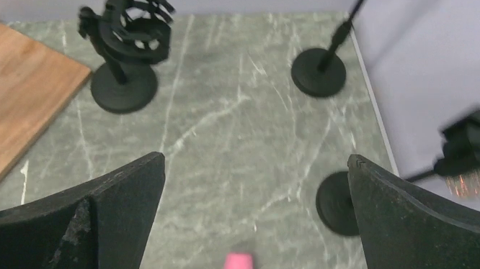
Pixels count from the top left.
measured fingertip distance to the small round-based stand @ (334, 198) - 15.6 inches
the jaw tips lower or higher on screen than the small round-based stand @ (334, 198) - higher
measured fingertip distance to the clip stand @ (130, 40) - 11.8 inches
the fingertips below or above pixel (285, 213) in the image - above
